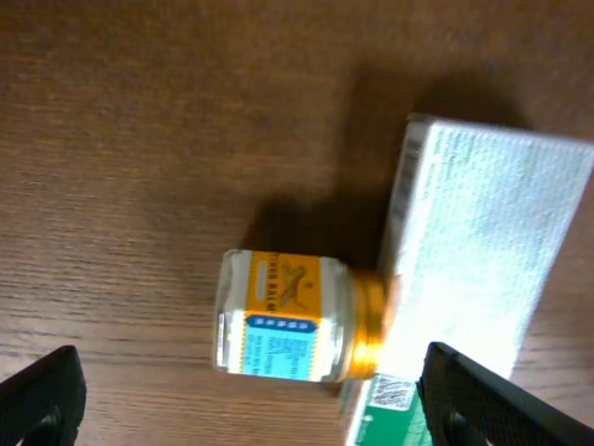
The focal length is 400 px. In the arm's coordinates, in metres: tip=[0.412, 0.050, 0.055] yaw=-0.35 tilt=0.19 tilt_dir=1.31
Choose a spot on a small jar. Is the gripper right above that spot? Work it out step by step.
Small jar: at (300, 305)
Spot straight below the gripper: (255, 306)
Error right in the image ≈ 0.014 m
Error up in the image ≈ 0.000 m
Image right, in the arm's axes = (cos(yaw), sin(yaw)) = (cos(-0.35), sin(-0.35)) = (0.939, -0.343)
Image up, in the arm's axes = (-sin(yaw), cos(yaw)) = (0.343, 0.939)
Move = error right × image right + error up × image up = 0.014 × (0.939, -0.343) + 0.000 × (0.343, 0.939) = (0.013, -0.005) m
Goal = tip + move = (0.412, 0.050) + (0.013, -0.005) = (0.425, 0.045) m
Length of the move = √(0.013² + (-0.005)²) = 0.014 m
Lined up (within 0.02 m)? 0.014 < 0.02, so yes
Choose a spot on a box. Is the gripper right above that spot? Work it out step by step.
Box: at (490, 187)
Spot straight below the gripper: (255, 306)
Error right in the image ≈ 0.073 m
Error up in the image ≈ 0.036 m
Image right, in the arm's axes = (cos(yaw), sin(yaw)) = (cos(-0.35), sin(-0.35)) = (0.939, -0.343)
Image up, in the arm's axes = (-sin(yaw), cos(yaw)) = (0.343, 0.939)
Move = error right × image right + error up × image up = 0.073 × (0.939, -0.343) + 0.036 × (0.343, 0.939) = (0.081, 0.009) m
Goal = tip + move = (0.412, 0.050) + (0.081, 0.009) = (0.493, 0.059) m
Length of the move = √(0.081² + 0.009²) = 0.081 m
Lined up (within 0.02 m)? 0.081 ≥ 0.02, so no
